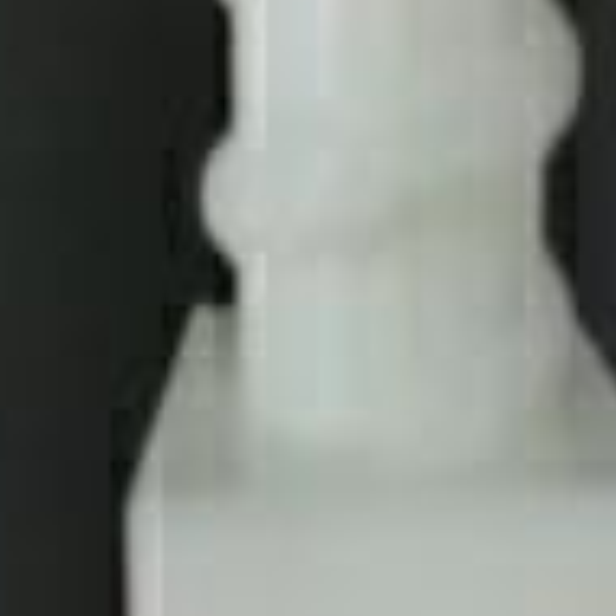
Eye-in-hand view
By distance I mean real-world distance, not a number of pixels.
Operator: How far from pixel (171, 55) is pixel (42, 418)? Roughly is fine.
Robot: 0.03 meters.
Operator: Say the depth of pixel (55, 580). Roughly is fine.
Robot: 0.12 meters.
Operator: Is the camera more than 0.21 meters away from pixel (171, 55)?
Robot: No.
Operator: Find the distance between pixel (48, 353) and the camera. Roughly is fine.
Robot: 0.11 meters.
Operator: Camera distance of pixel (61, 68)? Roughly is fine.
Robot: 0.11 meters.
Operator: Length of the straight line joining pixel (55, 580) and pixel (68, 94)? Roughly is fine.
Robot: 0.03 meters.
